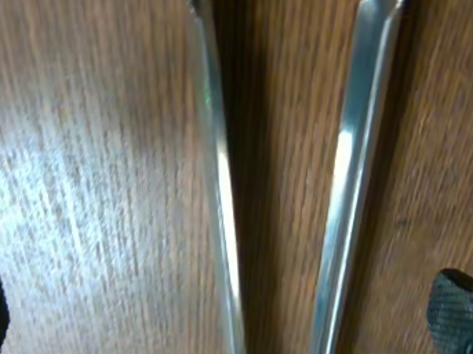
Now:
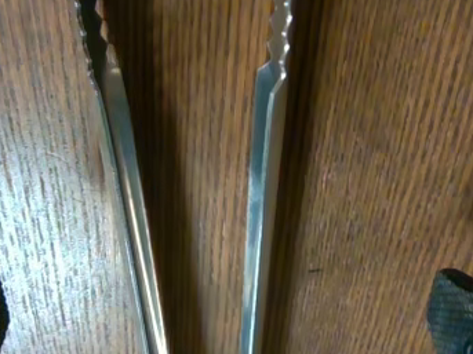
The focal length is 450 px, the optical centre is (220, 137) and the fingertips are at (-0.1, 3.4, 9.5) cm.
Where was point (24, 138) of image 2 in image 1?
[105, 79]
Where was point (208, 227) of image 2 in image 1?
[292, 175]
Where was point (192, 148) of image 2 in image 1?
[282, 89]
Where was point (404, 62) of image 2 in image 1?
out of view
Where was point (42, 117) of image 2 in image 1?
[124, 57]
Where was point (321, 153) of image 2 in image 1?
[421, 95]
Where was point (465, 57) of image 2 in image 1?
out of view
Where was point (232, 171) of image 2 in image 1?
[322, 114]
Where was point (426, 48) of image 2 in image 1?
out of view
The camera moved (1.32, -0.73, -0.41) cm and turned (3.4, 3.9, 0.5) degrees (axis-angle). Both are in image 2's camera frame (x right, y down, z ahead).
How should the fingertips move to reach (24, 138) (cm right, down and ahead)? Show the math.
Match in image 1: (105, 79)
Lens distortion: small
Corrected for the turn = (105, 79) rotated by (-3.4, -3.9, -0.5) degrees = (72, 106)
Shift in x = 72 - 24 = 48 px
Pixels from centre = 72 - 220 = -148 px
Depth = (focal length * move right - pixels from centre * move ahead) / shift = (450 * 1.32 - (-148) * (-0.41)) / 48 = (594 - 60.68) / 48 = 533.32 / 48 = 11.1 cm
Right of the camera = (x - centre x) * depth / focal length = (24 - 220) * 11.1 / 450 = -4.8 cm
Down from the camera = (y - centre y) * depth / focal length = (138 - 137) * 11.1 / 450 = 0.0 cm
From the fingertips = (right, down, depth) - fingertips = (-4.8, 0.0, 11.1) - (-0.1, 3.4, 9.5) = (-4.7, -3.4, 1.6) cm
Would closing now pinch that exact spot? no
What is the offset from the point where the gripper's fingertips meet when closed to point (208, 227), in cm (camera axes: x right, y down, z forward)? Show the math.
Match in image 1: (292, 175)
Lens distortion: small
Corrected for the turn = (292, 175) rotated by (-3.4, -3.9, -0.5) degrees = (262, 201)
Shift in x = 262 - 208 = 54 px
Pixels from centre = 262 - 220 = 42 px
Depth = (focal length * move right - pixels from centre * move ahead) / shift = (450 * 1.32 - 42 * (-0.41)) / 54 = (594 - (-17.22)) / 54 = 611.22 / 54 = 11.3 cm
Right of the camera = (x - centre x) * depth / focal length = (208 - 220) * 11.3 / 450 = -0.3 cm
Down from the camera = (y - centre y) * depth / focal length = (227 - 137) * 11.3 / 450 = 2.3 cm
From the fingertips = (right, down, depth) - fingertips = (-0.3, 2.3, 11.3) - (-0.1, 3.4, 9.5) = (-0.2, -1.1, 1.8) cm
Would closing now pinch that exact spot? no
